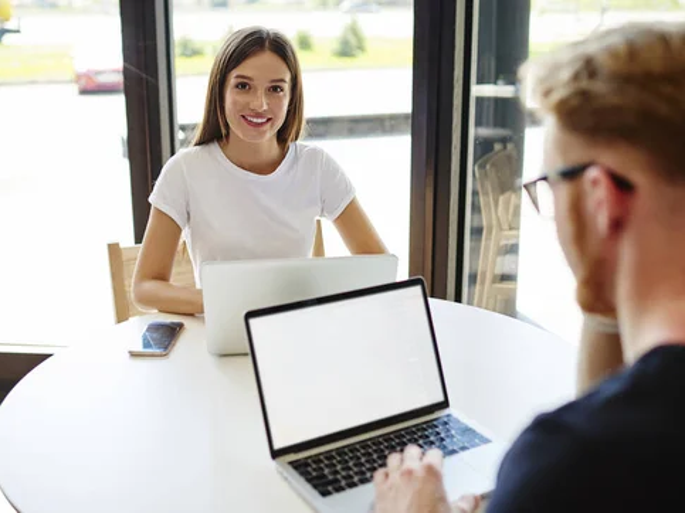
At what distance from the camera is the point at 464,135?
2837 millimetres

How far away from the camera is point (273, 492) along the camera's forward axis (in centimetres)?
122

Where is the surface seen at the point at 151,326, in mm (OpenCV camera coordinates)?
(-424, 155, 1856)

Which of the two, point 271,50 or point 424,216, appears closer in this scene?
point 271,50

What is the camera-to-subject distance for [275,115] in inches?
83.7

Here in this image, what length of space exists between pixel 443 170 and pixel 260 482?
177 cm

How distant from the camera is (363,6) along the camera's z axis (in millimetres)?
2843

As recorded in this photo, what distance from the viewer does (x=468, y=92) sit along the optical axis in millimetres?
2790

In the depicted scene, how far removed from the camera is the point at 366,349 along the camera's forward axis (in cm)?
140

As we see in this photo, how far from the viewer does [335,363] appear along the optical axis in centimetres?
137

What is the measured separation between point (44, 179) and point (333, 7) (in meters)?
1.29

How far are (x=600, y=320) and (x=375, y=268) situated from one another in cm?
57

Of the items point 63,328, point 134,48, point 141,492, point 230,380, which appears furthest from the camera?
point 63,328

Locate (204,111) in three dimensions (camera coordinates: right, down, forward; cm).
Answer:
(-36, -38, 219)

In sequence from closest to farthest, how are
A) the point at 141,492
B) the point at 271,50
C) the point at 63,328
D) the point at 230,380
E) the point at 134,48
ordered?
1. the point at 141,492
2. the point at 230,380
3. the point at 271,50
4. the point at 134,48
5. the point at 63,328

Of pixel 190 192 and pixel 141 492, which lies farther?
pixel 190 192

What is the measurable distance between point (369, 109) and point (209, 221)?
1080 millimetres

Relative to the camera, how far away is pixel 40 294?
336 centimetres

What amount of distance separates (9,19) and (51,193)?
0.67 meters

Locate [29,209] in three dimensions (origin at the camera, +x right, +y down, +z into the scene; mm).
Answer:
(-1222, -185, 3274)

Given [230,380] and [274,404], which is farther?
[230,380]

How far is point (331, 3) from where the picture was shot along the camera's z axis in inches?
112

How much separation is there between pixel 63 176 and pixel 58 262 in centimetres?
37
